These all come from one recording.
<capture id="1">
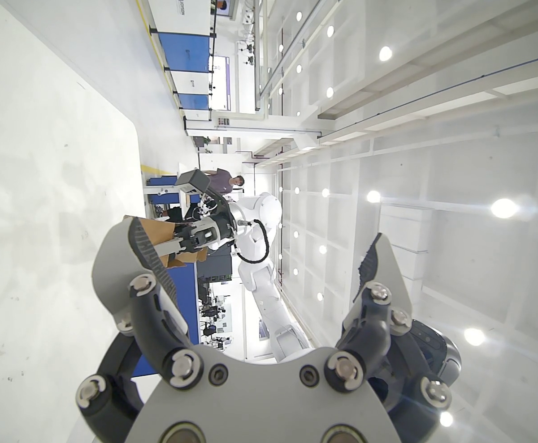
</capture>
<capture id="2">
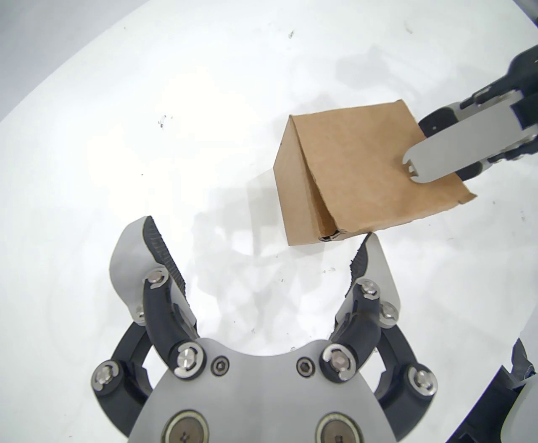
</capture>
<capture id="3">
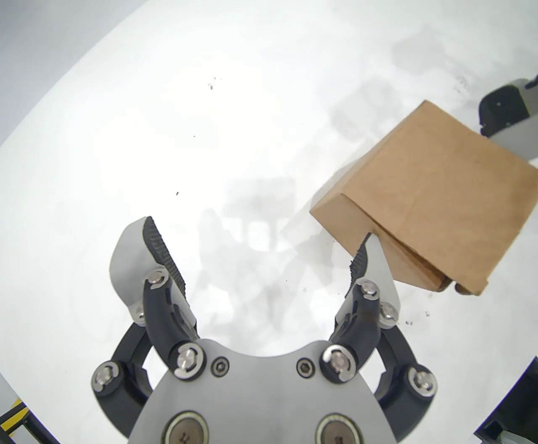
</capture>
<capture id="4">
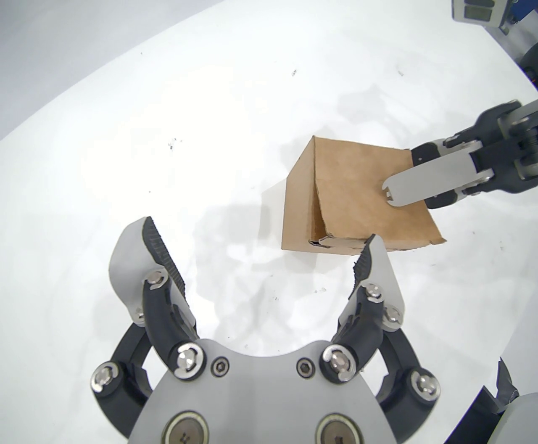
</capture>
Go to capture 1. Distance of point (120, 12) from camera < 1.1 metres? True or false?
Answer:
False
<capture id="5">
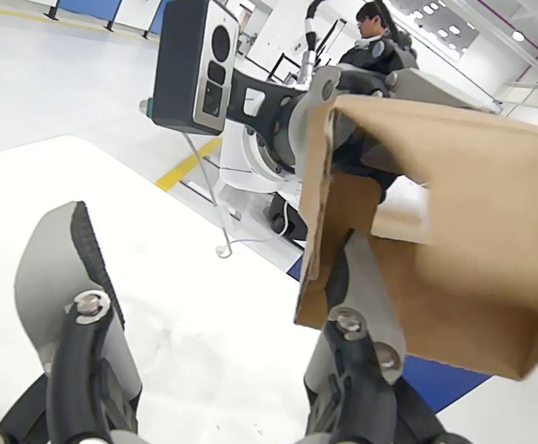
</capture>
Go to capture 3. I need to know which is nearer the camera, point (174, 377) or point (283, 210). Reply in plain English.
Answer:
Between point (174, 377) and point (283, 210), the one that comes first in depth is point (174, 377).
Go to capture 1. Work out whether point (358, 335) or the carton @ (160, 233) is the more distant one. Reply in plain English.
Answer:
Between point (358, 335) and the carton @ (160, 233), the object deeper in the scene is the carton @ (160, 233).
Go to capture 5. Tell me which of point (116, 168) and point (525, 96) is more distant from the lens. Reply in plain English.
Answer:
Seen from the camera, of point (116, 168) and point (525, 96) the further one is point (525, 96).
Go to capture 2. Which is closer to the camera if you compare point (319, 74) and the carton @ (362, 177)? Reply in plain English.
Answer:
Of point (319, 74) and the carton @ (362, 177), the one in front from the camera's view is the carton @ (362, 177).
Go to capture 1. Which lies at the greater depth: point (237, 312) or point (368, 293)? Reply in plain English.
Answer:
Looking at point (237, 312) and point (368, 293), the one further back is point (237, 312).
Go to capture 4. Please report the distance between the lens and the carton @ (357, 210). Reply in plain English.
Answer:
The camera sees the carton @ (357, 210) at a depth of 0.129 metres.
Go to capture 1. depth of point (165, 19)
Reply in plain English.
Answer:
The distance from the camera to point (165, 19) comes out to 3.204 metres.
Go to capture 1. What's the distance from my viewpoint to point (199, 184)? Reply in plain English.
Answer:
Point (199, 184) has a depth from the camera of 0.359 metres.
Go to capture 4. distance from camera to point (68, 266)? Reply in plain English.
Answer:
Point (68, 266) lies at roughly 0.178 metres from the camera.
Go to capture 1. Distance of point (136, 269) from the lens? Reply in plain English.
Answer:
Point (136, 269) appears at a camera distance of 0.087 metres.
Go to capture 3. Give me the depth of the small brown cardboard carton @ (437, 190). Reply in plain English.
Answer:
The estimated depth of the small brown cardboard carton @ (437, 190) from the camera is 0.103 metres.
